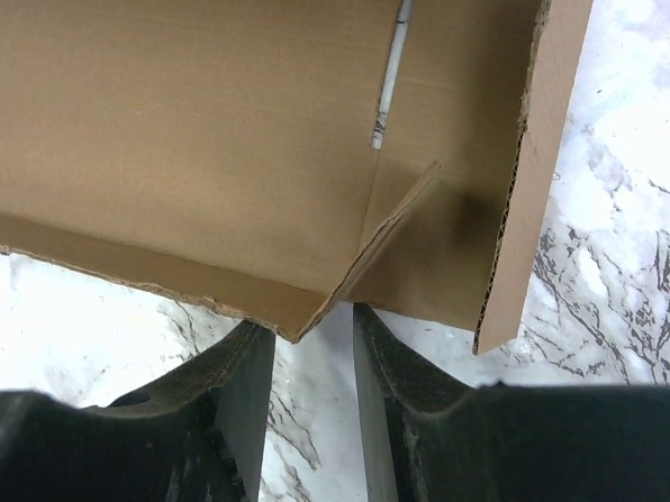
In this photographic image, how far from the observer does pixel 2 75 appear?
0.200 meters

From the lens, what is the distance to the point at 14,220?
19.8 centimetres

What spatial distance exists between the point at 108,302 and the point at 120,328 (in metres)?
0.013

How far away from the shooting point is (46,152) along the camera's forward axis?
0.196 metres

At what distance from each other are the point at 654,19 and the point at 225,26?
0.161 meters

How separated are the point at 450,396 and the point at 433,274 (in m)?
0.099

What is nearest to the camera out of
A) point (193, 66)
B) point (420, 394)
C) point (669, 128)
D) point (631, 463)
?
point (631, 463)

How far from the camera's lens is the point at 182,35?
0.185 meters

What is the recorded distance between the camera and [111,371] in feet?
0.625

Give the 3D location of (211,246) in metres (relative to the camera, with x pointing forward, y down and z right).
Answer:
(0.184, -0.002, -0.051)

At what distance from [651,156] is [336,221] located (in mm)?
115

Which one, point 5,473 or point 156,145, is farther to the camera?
point 156,145

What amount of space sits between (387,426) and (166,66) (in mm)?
180

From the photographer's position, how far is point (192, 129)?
0.184 m

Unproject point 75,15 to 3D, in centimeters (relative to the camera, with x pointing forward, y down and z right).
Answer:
(19.3, -10.5, -11.5)

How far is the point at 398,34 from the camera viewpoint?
16.8 cm

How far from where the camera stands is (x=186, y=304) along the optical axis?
18.5cm

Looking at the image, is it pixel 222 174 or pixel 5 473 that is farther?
pixel 222 174

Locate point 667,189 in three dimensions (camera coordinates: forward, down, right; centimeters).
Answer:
(15.5, -2.2, 11.7)

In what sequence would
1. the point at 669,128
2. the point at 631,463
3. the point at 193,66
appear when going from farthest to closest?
the point at 193,66, the point at 669,128, the point at 631,463

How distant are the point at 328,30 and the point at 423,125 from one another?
5.3cm

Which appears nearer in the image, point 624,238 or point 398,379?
point 398,379

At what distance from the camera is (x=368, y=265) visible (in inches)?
6.78
